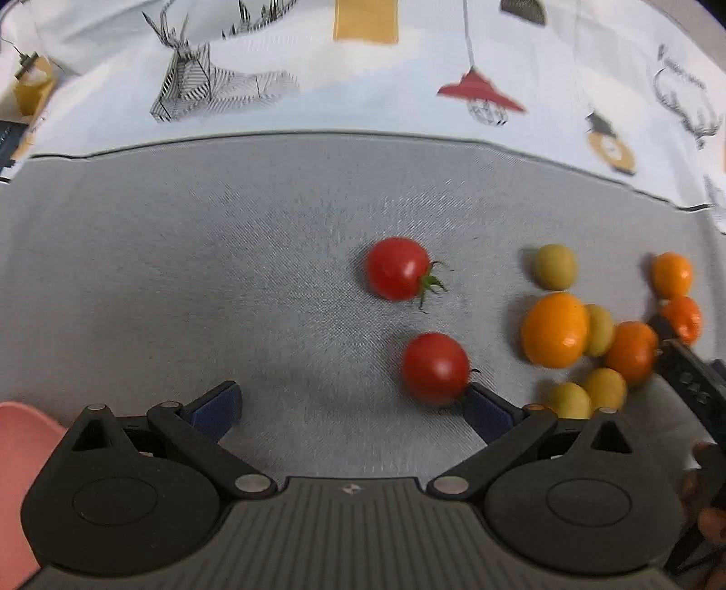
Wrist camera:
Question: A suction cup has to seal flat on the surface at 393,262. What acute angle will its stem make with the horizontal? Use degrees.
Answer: ~63°

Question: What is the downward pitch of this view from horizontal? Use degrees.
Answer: ~69°

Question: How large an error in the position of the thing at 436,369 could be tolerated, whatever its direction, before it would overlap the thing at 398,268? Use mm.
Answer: ~18 mm

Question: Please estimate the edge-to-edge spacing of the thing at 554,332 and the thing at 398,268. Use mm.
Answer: ~45 mm

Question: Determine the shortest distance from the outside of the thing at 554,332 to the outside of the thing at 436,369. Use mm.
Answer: ~36 mm

